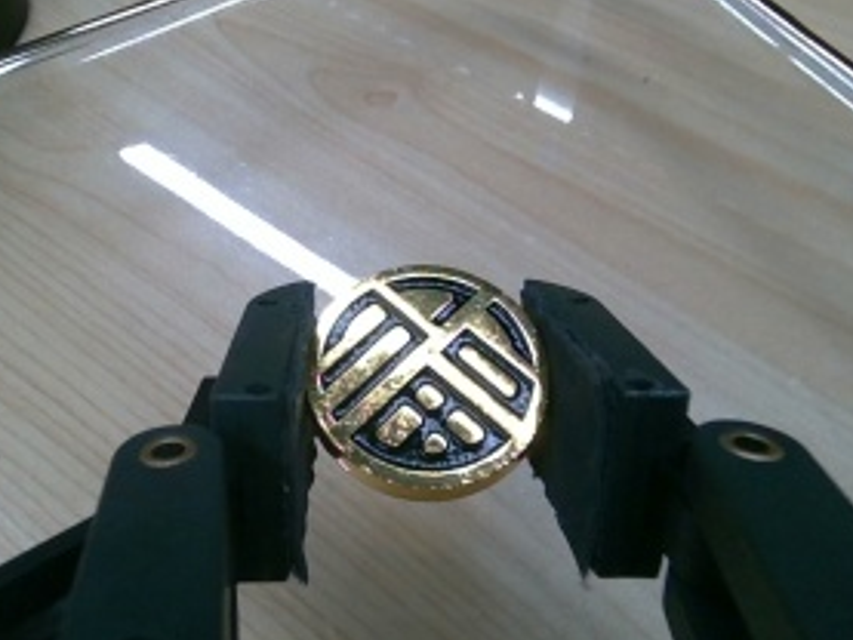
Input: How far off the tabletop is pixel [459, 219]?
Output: 0.0 centimetres
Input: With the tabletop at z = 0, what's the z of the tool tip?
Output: 4.2 centimetres
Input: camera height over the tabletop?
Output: 14.3 centimetres
